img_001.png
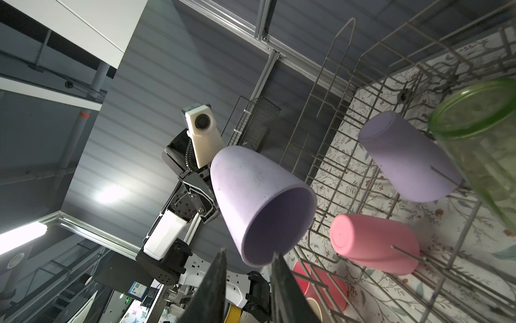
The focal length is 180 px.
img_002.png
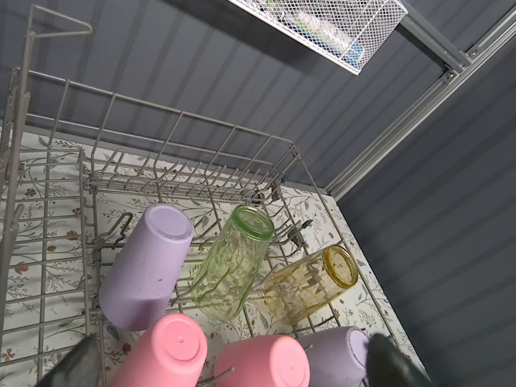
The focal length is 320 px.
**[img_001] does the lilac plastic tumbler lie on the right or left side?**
right

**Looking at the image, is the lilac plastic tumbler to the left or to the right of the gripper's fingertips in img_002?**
left

